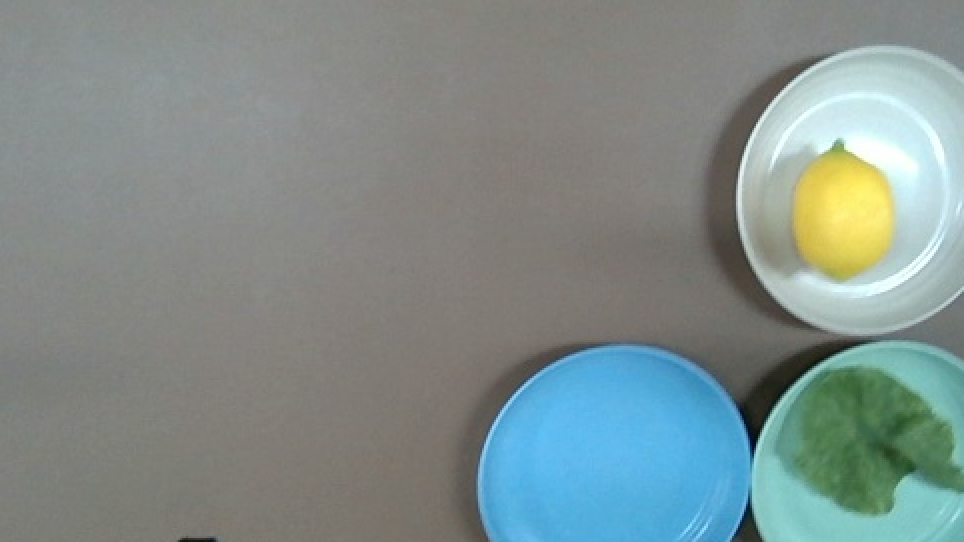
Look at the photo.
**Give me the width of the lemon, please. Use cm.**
7.1 cm

